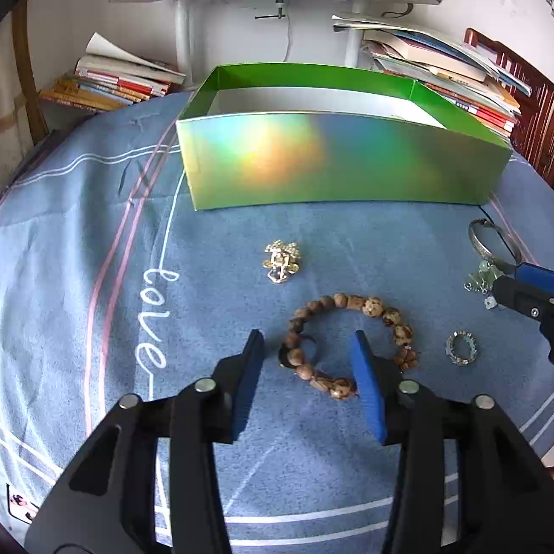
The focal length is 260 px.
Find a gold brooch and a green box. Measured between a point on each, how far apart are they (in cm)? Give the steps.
Gold brooch: pixel (285, 256), depth ≈ 14.8 cm
Green box: pixel (266, 133), depth ≈ 13.9 cm
Gap in the image plane ≈ 7.4 cm
Depth gap = 14.8 - 13.9 = 0.9 cm
Total distance = √(gap in the image plane² + depth gap²) = √(7.4² + 0.9²) = 7.5 cm
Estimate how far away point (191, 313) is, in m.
0.13
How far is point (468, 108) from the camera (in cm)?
35.1
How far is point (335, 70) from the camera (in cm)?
25.9
